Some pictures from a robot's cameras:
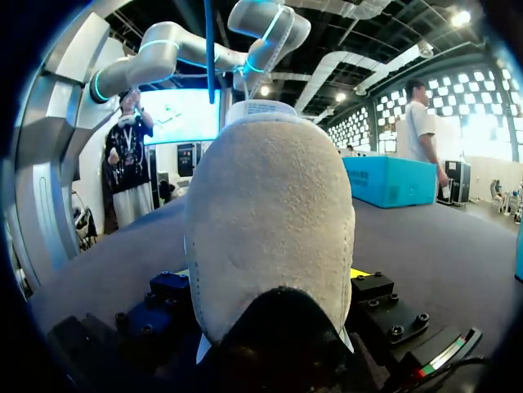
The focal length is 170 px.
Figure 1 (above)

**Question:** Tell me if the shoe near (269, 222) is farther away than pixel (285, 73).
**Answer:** nope

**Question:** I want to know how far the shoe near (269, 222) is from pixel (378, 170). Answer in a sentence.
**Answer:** Between the shoe near (269, 222) and pixel (378, 170), the distance is 1.5 feet.

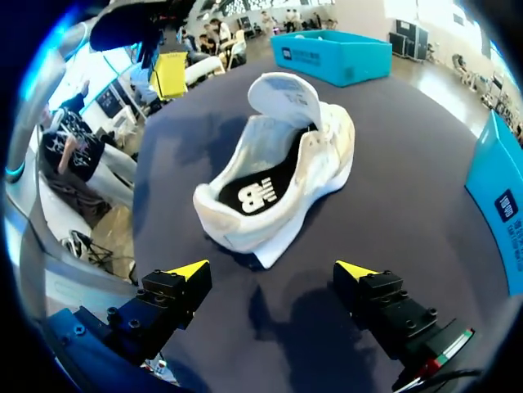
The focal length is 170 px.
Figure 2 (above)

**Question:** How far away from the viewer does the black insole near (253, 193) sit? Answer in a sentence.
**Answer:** Relative to the camera, the black insole near (253, 193) sits at a depth of 0.6 feet.

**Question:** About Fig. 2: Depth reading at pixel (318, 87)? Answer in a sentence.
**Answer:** The distance between the lens and pixel (318, 87) is 1.3 feet.

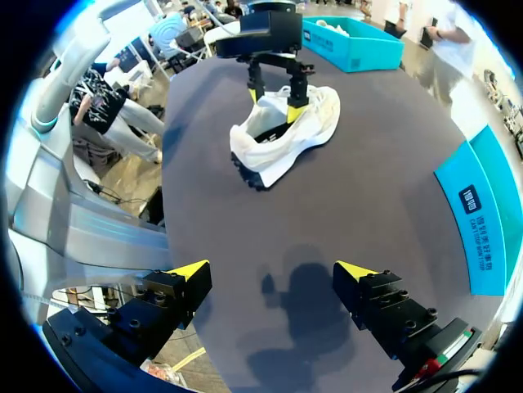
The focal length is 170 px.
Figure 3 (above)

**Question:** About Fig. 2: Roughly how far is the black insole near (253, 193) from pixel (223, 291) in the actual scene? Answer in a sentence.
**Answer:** The distance of the black insole near (253, 193) from pixel (223, 291) is about 0.5 feet.

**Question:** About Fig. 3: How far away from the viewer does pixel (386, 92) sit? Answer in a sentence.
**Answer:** Along the camera's viewing axis, pixel (386, 92) is 1.2 feet out.

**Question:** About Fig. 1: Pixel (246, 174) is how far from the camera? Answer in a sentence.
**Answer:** Measured from the camera, pixel (246, 174) is 0.2 feet away.

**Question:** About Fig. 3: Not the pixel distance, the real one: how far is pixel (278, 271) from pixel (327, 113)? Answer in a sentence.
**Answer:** The direct distance between pixel (278, 271) and pixel (327, 113) works out to 1.0 feet.

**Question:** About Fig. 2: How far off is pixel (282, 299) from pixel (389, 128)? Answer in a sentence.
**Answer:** From pixel (389, 128) to pixel (282, 299) it is 1.2 feet.

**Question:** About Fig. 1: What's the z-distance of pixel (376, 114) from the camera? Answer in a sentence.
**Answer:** Looking through the camera, pixel (376, 114) is about 17.4 feet away.

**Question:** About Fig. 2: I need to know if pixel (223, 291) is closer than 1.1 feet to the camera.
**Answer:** yep

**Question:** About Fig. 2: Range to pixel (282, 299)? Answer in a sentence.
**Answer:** As far as I can tell, pixel (282, 299) is 0.6 feet from the camera.

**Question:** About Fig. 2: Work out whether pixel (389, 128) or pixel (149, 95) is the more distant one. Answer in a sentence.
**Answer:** From the camera's viewpoint, the farther of pixel (389, 128) and pixel (149, 95) is pixel (149, 95).

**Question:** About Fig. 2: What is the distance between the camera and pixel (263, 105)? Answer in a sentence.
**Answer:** Seen from the camera, pixel (263, 105) lies at a depth of 0.5 feet.

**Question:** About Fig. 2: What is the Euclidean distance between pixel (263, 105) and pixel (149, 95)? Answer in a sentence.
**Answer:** The Euclidean distance from pixel (263, 105) to pixel (149, 95) measures 11.3 feet.

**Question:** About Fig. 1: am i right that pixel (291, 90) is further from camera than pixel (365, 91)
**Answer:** yep

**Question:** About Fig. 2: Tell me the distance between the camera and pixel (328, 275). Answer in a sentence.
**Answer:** The depth of pixel (328, 275) is 0.6 feet.

